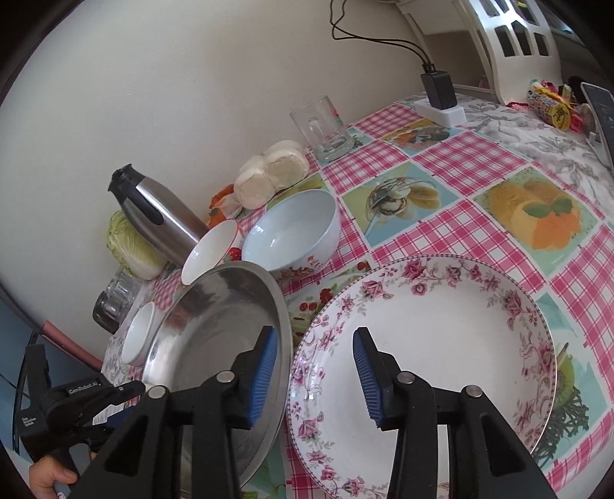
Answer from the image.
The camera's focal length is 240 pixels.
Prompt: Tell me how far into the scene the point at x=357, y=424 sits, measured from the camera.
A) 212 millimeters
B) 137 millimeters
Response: B

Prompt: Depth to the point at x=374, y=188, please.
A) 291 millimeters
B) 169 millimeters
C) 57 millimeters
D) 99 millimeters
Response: A

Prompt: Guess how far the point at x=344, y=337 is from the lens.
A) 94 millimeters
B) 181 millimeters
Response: B

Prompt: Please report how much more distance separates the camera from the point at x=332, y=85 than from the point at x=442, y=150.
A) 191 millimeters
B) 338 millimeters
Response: A

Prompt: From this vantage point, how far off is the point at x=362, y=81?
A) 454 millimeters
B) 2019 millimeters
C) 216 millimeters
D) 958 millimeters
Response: A

